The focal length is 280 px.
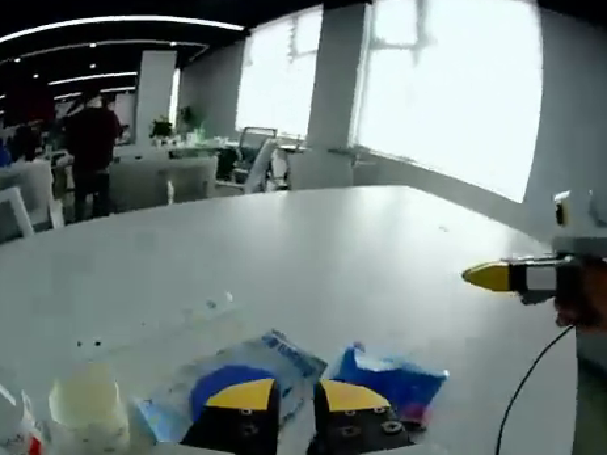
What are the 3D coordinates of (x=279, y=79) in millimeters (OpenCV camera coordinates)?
(-345, -2094, 3527)

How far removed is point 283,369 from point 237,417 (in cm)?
27.0

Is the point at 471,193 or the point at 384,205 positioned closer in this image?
the point at 384,205

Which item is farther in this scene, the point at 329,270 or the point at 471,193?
the point at 471,193

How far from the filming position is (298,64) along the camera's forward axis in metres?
3.210

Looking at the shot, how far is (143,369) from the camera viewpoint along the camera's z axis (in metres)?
0.288

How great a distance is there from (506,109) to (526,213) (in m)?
0.791

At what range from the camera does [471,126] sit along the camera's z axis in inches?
71.65

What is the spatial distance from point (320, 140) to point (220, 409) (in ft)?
10.700

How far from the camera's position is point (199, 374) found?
0.941ft

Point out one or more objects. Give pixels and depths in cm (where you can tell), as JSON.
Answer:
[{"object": "blue-disc packet", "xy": [219, 379], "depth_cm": 28.2}, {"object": "paper cup", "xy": [88, 405]}, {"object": "white table", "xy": [298, 245], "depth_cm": 65.9}]

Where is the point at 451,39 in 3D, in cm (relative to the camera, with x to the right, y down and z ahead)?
(123.6, -164.3, 173.1)

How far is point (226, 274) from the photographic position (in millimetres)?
520

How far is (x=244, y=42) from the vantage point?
3926 mm

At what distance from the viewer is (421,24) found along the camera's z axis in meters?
1.908

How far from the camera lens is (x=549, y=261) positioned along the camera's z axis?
0.183 m

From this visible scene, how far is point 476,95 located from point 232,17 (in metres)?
4.096

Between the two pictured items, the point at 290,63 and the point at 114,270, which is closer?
the point at 114,270
